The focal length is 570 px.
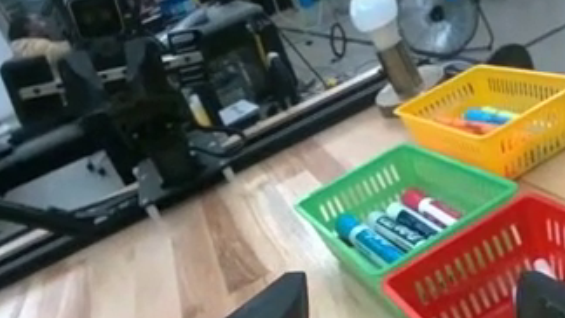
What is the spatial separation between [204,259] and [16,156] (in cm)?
75.8

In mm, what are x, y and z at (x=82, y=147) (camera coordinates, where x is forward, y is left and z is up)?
(1190, 391, 20)

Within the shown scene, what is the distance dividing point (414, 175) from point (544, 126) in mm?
115

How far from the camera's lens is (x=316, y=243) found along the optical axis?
50.3 cm

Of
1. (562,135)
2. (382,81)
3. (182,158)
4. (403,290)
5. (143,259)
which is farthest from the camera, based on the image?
(382,81)

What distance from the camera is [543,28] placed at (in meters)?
3.319

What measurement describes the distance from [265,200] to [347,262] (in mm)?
254

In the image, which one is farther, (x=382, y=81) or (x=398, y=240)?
(x=382, y=81)

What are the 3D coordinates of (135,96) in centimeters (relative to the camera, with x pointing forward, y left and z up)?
(59.0, 14.3, 6.0)

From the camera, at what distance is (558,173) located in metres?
0.435

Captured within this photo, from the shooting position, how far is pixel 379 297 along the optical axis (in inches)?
15.46

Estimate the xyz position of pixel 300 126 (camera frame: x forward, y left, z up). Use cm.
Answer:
(77.5, -2.7, 4.3)

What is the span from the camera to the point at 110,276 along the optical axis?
0.632 metres

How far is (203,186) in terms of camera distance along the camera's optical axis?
752 millimetres

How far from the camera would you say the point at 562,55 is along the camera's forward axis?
115.17 inches

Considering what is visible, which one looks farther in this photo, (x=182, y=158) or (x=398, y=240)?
(x=182, y=158)

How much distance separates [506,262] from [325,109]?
51.8 cm

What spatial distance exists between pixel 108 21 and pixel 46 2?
91 mm

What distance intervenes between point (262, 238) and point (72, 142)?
744mm

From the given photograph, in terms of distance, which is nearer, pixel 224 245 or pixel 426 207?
pixel 426 207

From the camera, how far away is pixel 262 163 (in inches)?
29.87

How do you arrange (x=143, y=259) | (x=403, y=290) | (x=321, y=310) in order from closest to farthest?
(x=403, y=290), (x=321, y=310), (x=143, y=259)

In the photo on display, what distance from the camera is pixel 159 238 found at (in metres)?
0.671
